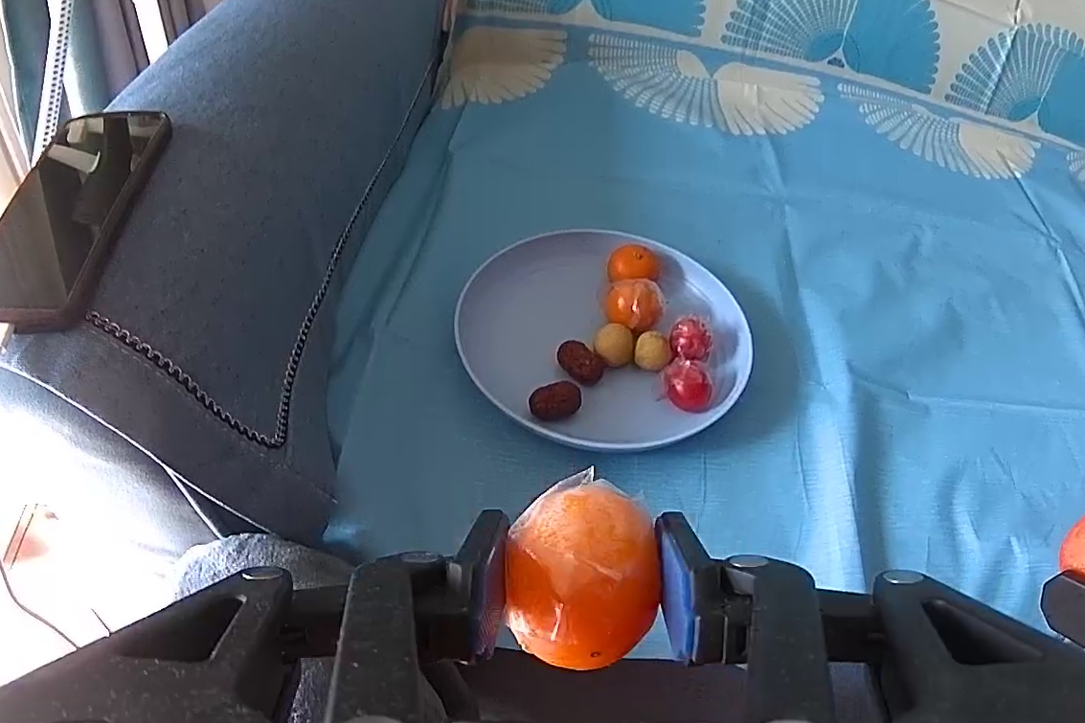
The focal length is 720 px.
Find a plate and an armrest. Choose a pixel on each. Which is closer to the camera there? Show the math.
Plate: pixel (535, 297), depth: about 50.9 cm
Armrest: pixel (296, 98), depth: about 43.8 cm
Depths: 43.8 < 50.9
Closer: armrest
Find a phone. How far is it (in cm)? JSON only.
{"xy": [34, 275], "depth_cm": 26.4}
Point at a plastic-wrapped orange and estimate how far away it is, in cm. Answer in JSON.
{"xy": [583, 560], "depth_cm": 12.8}
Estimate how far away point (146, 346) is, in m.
0.287
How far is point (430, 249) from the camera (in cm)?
53.6
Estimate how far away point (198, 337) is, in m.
0.313
